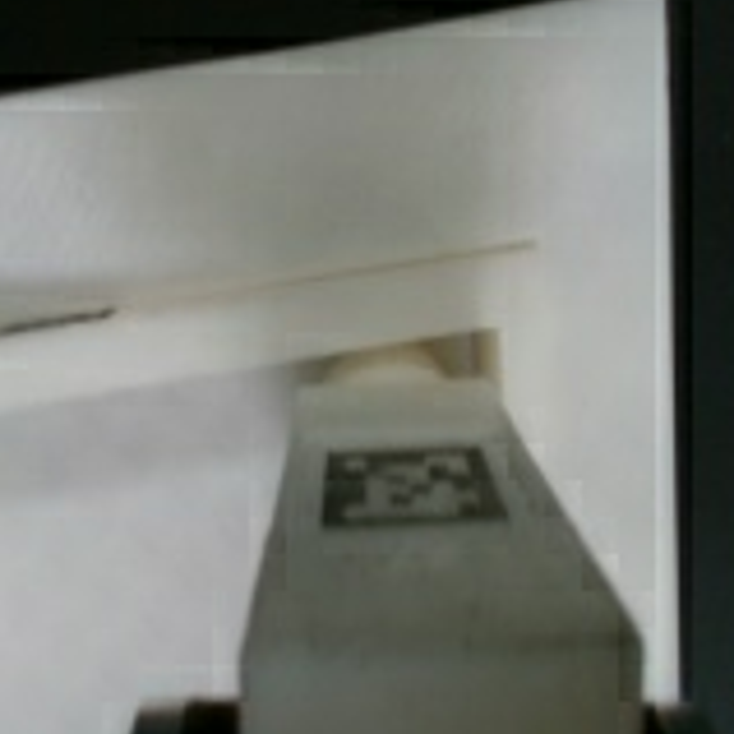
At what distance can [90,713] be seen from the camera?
15.4cm

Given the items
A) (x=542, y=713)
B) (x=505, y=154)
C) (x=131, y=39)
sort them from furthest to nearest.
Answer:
(x=131, y=39), (x=505, y=154), (x=542, y=713)

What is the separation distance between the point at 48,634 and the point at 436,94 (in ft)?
0.337

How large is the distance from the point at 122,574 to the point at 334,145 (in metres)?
0.072

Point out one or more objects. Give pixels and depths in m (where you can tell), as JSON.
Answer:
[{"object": "large white panel", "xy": [122, 270], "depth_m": 0.117}, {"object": "leg", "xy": [422, 616]}]

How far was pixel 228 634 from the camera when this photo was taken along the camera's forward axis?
150 millimetres

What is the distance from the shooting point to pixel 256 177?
11.5 centimetres

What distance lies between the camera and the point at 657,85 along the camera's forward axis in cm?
11.1

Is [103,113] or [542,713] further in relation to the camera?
[103,113]

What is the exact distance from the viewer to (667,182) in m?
0.113

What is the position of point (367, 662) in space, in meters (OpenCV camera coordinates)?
(0.000, 0.014, 0.062)

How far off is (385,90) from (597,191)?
34 mm

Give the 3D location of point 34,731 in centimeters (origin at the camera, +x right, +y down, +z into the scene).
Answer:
(-7.0, 4.3, 15.5)

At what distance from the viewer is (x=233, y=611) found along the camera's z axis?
0.150 metres

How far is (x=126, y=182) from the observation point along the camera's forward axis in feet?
0.379

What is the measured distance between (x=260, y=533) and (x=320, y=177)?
51mm

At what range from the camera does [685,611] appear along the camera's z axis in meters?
0.148

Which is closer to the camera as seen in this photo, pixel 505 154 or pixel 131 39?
pixel 505 154
